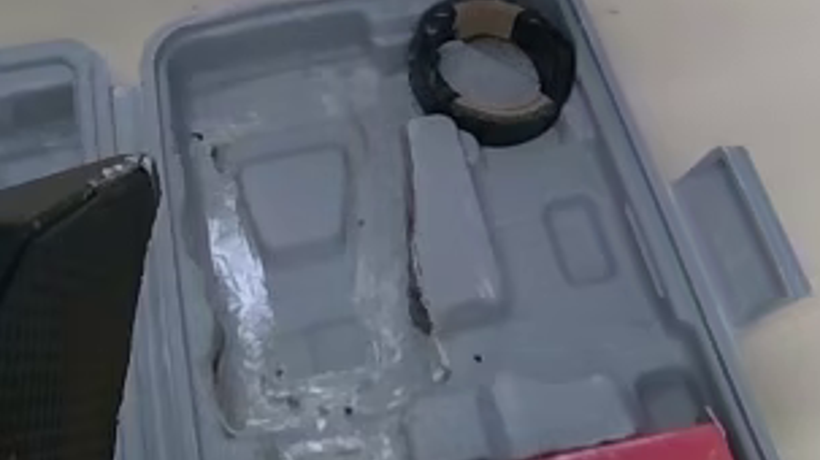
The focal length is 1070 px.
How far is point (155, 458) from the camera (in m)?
0.225
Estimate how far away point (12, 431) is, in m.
0.068
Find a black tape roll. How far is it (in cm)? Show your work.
Location: (483, 14)
Edge pixels: (420, 25), (560, 108)
Size in pixels = sqrt((560 - 420)^2 + (108 - 25)^2) = 163 px
True size: about 4.4 cm
Distance = focal length * true size / size in pixels = 1070 * 4.4 / 163 = 28.9 cm
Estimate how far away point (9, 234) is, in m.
0.076
